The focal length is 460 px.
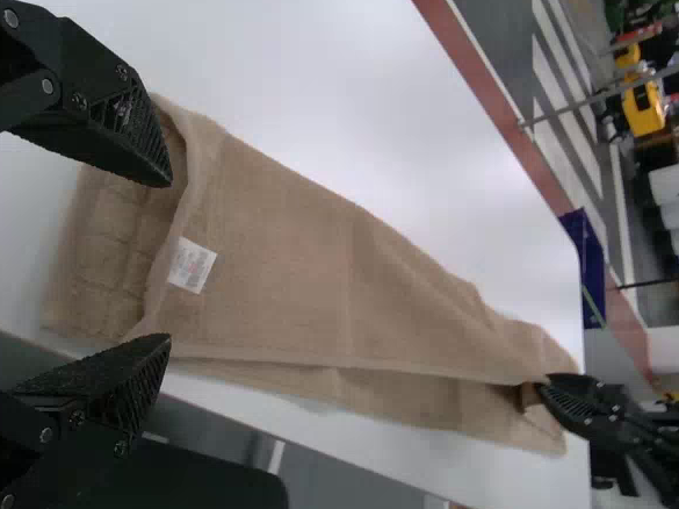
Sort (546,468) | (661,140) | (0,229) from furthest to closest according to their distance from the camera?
1. (661,140)
2. (546,468)
3. (0,229)

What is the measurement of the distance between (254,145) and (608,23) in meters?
10.17

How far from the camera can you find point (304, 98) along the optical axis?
0.42 metres

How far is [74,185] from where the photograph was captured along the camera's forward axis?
252mm

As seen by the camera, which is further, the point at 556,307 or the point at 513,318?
the point at 556,307

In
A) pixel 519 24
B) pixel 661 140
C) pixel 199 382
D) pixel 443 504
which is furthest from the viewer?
pixel 661 140

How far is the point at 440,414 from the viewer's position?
0.48m

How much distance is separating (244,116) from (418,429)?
33.5 centimetres

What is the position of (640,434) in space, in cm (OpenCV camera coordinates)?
(27.8, 16.6, 41.7)

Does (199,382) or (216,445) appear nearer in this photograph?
(199,382)

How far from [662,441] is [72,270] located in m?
0.50

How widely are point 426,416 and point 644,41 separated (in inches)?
380.92

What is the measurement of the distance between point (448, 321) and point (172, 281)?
277 mm

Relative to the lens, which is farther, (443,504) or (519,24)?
(519,24)

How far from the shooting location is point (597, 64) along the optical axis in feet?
22.46

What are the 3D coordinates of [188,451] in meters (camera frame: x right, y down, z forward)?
(-0.254, 0.332, 0.758)

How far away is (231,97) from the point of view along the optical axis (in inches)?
14.00

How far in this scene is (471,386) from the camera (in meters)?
0.52

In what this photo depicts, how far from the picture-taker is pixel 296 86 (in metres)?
0.42

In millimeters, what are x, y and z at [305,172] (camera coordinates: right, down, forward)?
(-30, -72, 404)

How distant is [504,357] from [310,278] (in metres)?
0.22

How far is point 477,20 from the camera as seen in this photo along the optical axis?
340.7cm

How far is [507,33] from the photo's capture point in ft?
12.95
